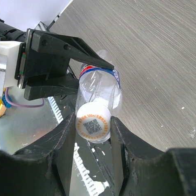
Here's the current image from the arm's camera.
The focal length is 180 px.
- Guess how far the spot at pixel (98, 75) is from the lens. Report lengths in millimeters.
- Around 232 millimeters.
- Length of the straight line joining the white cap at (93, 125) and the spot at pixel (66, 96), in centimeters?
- Around 46.6 centimeters.
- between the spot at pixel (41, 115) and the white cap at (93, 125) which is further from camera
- The spot at pixel (41, 115).
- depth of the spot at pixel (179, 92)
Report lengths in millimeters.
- Around 407 millimeters.
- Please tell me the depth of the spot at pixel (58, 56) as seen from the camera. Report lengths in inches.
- Around 10.7 inches.
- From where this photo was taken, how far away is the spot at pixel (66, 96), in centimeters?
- Around 59.7 centimeters.
